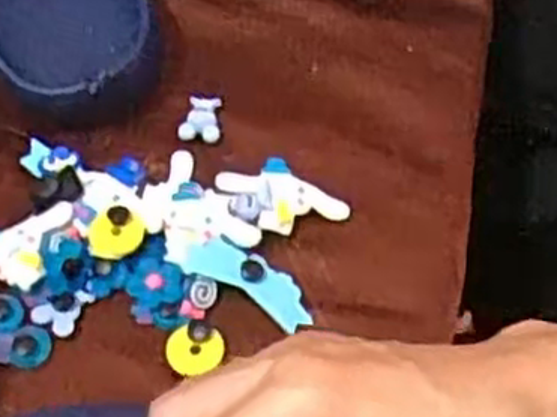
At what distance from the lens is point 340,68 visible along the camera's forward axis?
1.755ft

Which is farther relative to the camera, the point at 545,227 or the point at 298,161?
the point at 545,227

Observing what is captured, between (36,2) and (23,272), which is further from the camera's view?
(36,2)

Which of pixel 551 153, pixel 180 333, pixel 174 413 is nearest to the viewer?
pixel 174 413

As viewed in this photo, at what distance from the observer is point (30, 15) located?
507 mm

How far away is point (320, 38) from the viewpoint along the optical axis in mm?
545

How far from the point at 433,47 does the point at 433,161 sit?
0.248 feet

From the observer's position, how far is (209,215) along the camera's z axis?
1.541 feet

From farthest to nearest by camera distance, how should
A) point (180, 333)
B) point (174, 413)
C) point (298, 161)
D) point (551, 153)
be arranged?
point (551, 153)
point (298, 161)
point (180, 333)
point (174, 413)

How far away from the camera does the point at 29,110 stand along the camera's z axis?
1.699 feet

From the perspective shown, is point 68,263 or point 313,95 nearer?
point 68,263

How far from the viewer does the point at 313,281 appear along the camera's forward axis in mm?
467

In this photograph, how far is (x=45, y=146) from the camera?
1.625 feet

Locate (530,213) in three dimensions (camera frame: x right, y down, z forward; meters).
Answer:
(0.194, 0.004, 0.774)

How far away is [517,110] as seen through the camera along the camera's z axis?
2.428 feet

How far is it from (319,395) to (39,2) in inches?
11.60

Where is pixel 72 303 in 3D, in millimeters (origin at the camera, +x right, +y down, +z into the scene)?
(-92, 43, 458)

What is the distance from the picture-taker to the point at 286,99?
20.82 inches

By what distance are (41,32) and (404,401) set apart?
29.7cm

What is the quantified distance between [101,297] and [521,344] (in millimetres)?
208

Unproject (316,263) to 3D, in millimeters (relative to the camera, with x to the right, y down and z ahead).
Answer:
(18, 26, 472)

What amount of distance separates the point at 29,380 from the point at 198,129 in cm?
14.7

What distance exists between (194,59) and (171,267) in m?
0.130
